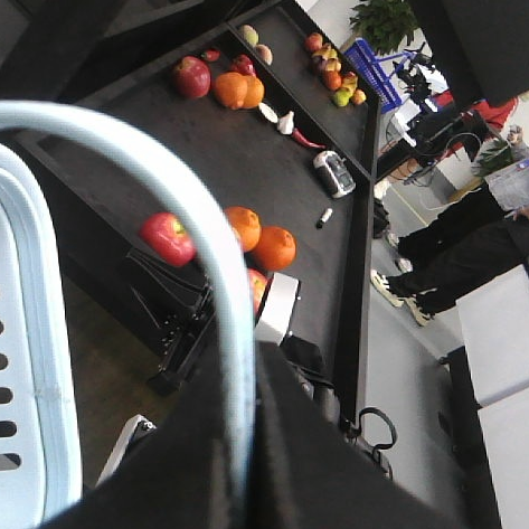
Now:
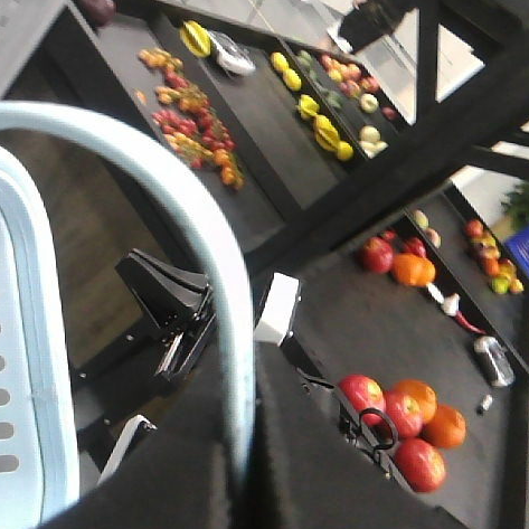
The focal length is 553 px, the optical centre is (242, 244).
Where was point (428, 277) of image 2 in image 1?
[257, 97]
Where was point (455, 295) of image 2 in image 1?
[290, 113]
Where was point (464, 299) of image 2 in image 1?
[301, 115]
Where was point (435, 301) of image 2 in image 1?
[269, 121]
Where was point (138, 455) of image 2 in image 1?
on the gripper
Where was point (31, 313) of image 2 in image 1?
moved
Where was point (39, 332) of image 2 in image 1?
moved
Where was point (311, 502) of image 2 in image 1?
on the gripper
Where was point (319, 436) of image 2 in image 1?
on the gripper
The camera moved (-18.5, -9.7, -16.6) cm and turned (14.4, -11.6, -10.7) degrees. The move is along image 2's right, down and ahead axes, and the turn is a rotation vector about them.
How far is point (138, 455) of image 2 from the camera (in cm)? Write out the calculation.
Same point in image 1: it moves with the camera, so can't triangulate
Estimated depth ≈ 7.4 cm
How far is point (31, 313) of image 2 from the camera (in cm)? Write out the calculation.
Same point in image 1: it moved, so can't triangulate
Estimated depth ≈ 24.8 cm
